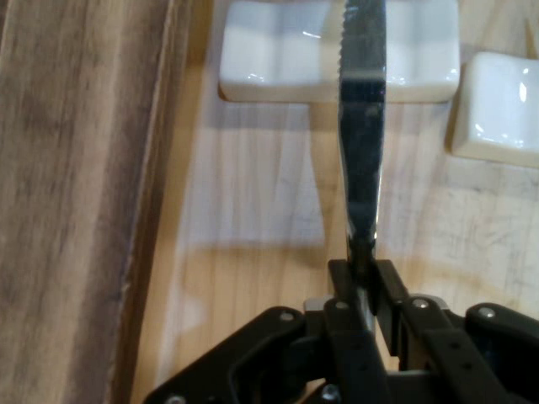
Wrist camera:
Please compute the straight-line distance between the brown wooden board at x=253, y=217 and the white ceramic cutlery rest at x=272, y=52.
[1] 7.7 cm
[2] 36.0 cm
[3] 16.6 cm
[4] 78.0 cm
1
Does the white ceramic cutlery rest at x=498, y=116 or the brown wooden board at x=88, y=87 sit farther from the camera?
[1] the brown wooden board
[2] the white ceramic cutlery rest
2
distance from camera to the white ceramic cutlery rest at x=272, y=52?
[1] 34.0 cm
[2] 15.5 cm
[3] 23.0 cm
3
